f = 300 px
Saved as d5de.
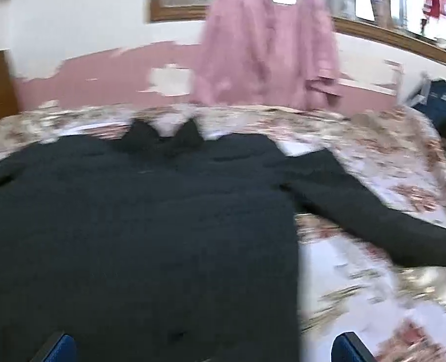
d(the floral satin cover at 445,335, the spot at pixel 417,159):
85 cm
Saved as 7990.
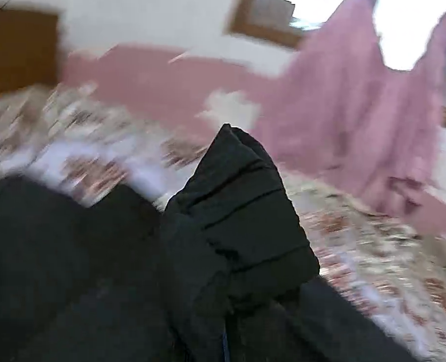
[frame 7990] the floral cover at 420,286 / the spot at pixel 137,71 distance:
139 cm
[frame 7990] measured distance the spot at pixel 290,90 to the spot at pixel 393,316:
86 cm
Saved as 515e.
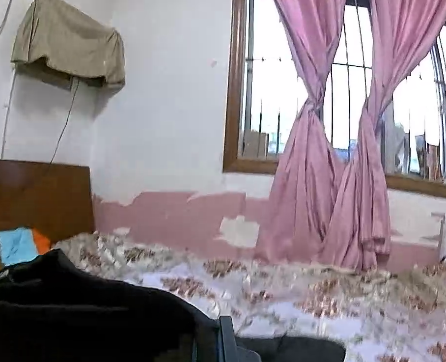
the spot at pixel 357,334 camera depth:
60 cm
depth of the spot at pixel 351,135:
154 cm
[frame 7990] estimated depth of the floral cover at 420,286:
71 cm
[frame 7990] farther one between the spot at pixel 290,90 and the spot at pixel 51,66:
The spot at pixel 51,66
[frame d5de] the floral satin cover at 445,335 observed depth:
26 cm
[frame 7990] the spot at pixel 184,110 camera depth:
127 cm
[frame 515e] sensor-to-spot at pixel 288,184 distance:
152 cm
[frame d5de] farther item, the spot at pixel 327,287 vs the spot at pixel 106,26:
The spot at pixel 106,26
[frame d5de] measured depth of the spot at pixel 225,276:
28 cm
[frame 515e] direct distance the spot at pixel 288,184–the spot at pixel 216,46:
96 cm
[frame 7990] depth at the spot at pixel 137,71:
128 cm
